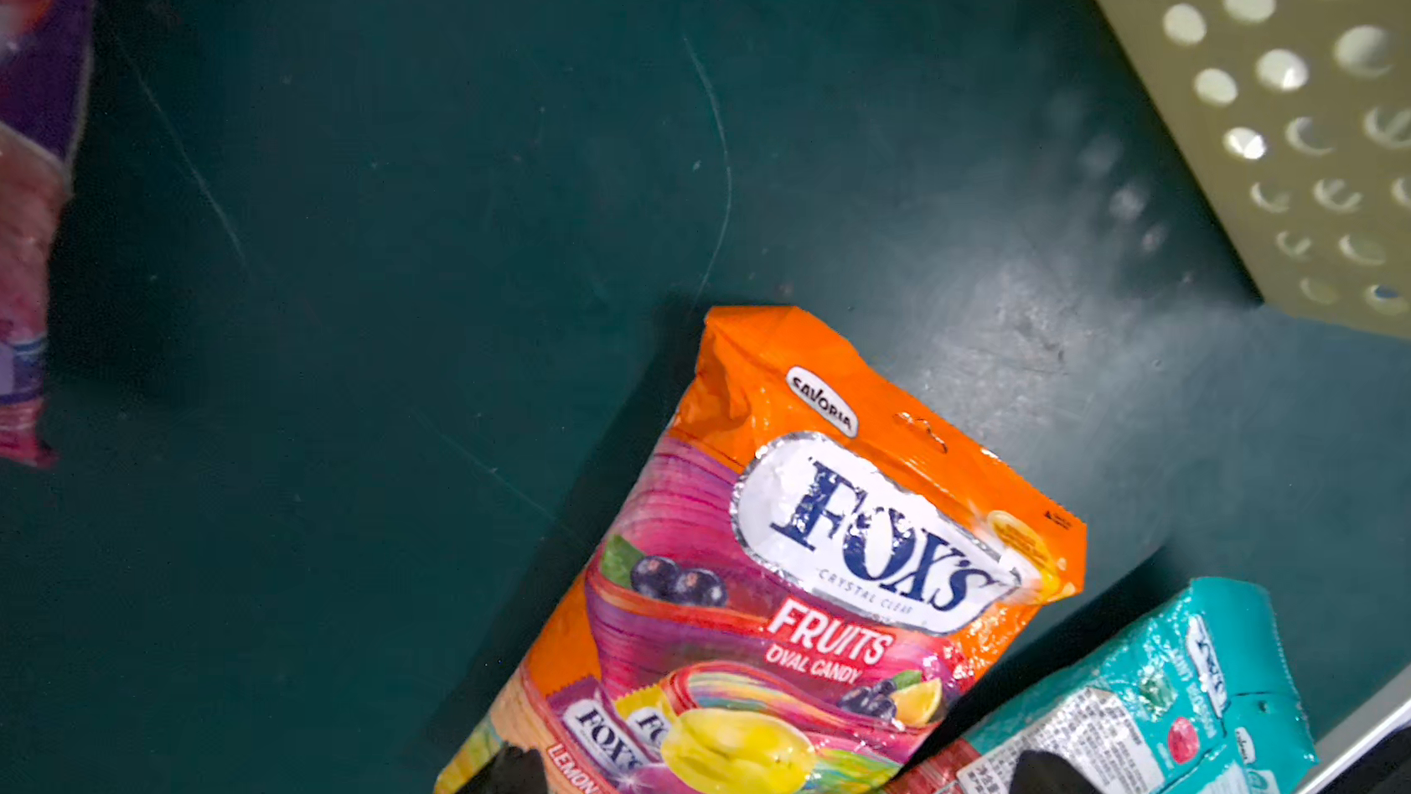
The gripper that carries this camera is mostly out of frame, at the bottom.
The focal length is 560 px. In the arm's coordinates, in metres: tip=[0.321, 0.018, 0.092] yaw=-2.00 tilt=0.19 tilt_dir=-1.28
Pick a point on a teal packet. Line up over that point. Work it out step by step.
Teal packet: at (1114, 761)
Going straight down, the gripper lands at: (750, 600)
Gap right in the image ~ 0.123 m
Gap up in the image ~ -0.074 m
Image right, in the arm's axes = (cos(yaw), sin(yaw)) = (cos(-2.00), sin(-2.00)) = (-0.416, -0.909)
Image up, in the arm's axes = (-sin(yaw), cos(yaw)) = (0.909, -0.416)
Move = gap right * image right + gap up * image up = 0.123 * (-0.416, -0.909) + (-0.074) * (0.909, -0.416) = (-0.118, -0.081) m
Target = tip + move = (0.321, 0.018) + (-0.118, -0.081) = (0.203, -0.063) m
Distance to move = sqrt((-0.118)**2 + (-0.081)**2) = 0.143 m
Already lined up (within 0.02 m)? 0.143 >= 0.02, so no
